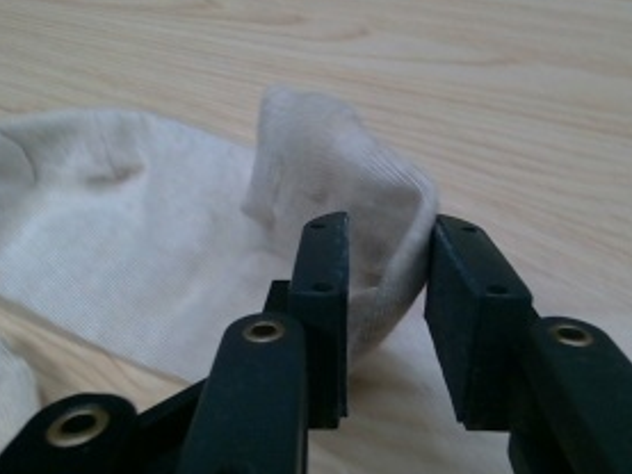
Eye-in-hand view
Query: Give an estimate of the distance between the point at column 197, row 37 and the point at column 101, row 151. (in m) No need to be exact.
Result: It's about 0.09 meters.
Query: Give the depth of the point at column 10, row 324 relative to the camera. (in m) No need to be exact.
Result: 0.16 meters, roughly.
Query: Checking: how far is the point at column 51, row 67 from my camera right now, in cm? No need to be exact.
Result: 24 centimeters from the camera.
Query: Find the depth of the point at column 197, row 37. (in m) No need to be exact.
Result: Maybe 0.23 meters.
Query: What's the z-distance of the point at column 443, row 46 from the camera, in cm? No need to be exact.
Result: 21 centimeters.
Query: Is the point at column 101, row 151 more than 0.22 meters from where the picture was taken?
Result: Nope
